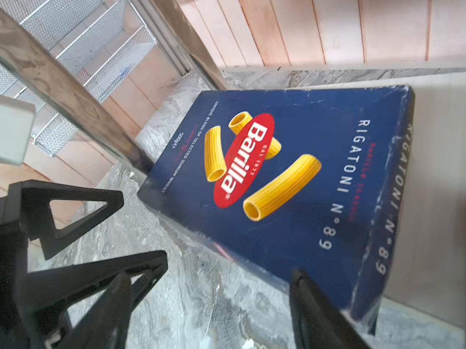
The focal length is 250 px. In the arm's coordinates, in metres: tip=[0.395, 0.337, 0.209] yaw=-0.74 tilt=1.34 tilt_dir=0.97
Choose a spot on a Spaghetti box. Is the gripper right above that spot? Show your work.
Spaghetti box: pixel (278, 173)
Where the gripper would land: (264, 325)
Offset right in the picture ≈ 0.029 m
Offset up in the picture ≈ 0.084 m
Picture right, in the arm's axes = (cos(yaw), sin(yaw)) = (cos(-0.74), sin(-0.74)) = (0.738, -0.674)
Picture up, in the arm's axes = (-sin(yaw), cos(yaw)) = (0.674, 0.738)
Move = offset right × picture right + offset up × picture up = 0.029 × (0.738, -0.674) + 0.084 × (0.674, 0.738) = (0.078, 0.042) m
Target = tip + move = (0.395, 0.337) + (0.078, 0.042) = (0.473, 0.379) m
Length of the move = √(0.078² + 0.042²) = 0.089 m
Lined up (within 0.02 m)? 0.089 ≥ 0.02, so no
